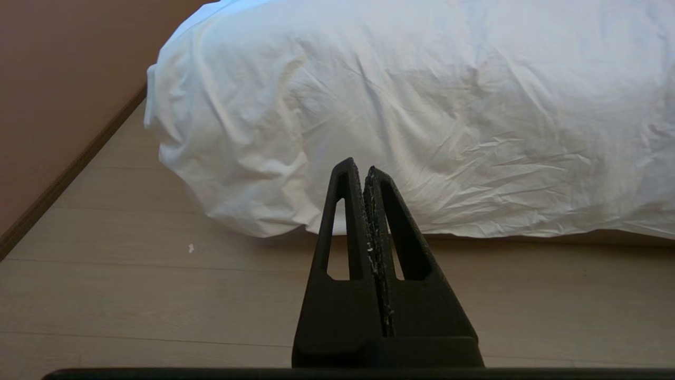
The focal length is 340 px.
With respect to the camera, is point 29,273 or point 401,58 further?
point 29,273

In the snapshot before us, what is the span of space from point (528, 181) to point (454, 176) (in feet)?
0.464

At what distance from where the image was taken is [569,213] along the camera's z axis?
68.4 centimetres

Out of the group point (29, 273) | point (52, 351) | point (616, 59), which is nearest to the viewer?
point (616, 59)

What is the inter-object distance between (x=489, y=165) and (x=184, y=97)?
592 mm

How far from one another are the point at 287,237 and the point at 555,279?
73.9 cm

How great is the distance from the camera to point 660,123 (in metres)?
0.585

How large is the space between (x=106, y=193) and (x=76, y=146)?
23.0 cm

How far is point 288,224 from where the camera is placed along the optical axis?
28.28 inches

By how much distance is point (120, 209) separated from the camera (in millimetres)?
1102

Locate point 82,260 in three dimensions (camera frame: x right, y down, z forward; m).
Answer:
(-0.728, 0.195, 0.963)

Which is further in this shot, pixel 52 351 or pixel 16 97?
pixel 16 97

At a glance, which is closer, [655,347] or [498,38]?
[498,38]

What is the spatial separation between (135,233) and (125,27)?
0.956m

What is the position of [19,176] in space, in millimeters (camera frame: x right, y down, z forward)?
(-947, -47, 1010)

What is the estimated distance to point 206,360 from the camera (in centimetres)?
76.4

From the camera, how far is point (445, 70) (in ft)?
1.941

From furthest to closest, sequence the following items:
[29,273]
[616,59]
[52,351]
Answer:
[29,273] > [52,351] > [616,59]

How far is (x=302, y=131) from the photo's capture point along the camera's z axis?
2.133 ft

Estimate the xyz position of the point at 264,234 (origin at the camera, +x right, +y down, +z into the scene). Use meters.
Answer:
(-0.158, 0.090, 0.728)

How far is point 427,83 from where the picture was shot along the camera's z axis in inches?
23.58

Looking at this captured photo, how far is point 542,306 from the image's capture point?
2.811 feet

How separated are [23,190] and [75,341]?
1.732 ft
